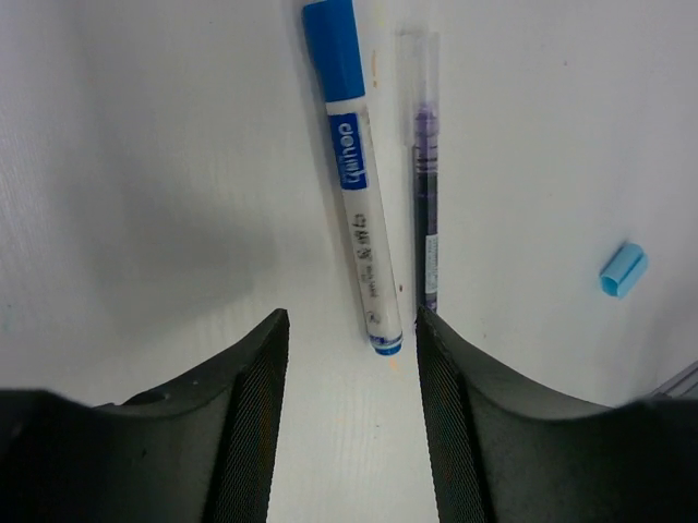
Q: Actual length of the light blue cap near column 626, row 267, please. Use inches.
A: 1.7 in end to end.
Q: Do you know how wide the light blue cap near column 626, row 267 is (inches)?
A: Somewhere near 0.9 in.
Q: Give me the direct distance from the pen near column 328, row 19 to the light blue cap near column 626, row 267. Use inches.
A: 11.5 in or so.
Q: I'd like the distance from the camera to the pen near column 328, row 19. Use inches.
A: Looks like 5.3 in.
